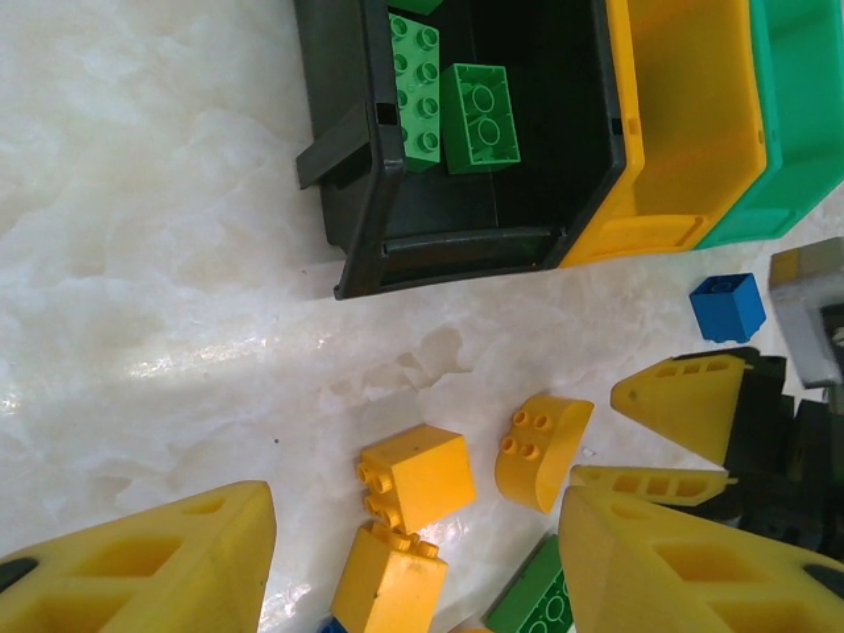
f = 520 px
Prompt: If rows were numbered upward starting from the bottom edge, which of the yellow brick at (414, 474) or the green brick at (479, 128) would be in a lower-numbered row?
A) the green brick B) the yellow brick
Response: B

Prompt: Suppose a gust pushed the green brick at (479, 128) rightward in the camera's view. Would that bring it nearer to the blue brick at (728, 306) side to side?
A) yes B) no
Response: A

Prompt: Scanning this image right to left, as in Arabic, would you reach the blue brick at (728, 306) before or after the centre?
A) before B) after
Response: A

